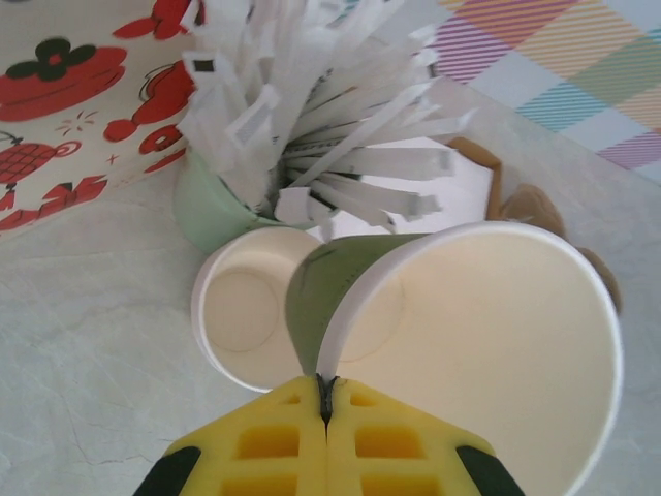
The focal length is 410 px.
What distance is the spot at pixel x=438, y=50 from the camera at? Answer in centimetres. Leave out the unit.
47.8
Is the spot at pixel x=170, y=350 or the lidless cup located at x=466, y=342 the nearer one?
lidless cup located at x=466, y=342
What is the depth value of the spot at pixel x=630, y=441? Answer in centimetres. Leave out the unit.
55.4
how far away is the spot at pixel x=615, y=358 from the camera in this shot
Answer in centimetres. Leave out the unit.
11.3
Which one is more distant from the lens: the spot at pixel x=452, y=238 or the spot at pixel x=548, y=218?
spot at pixel x=548, y=218
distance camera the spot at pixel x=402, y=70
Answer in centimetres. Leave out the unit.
20.8
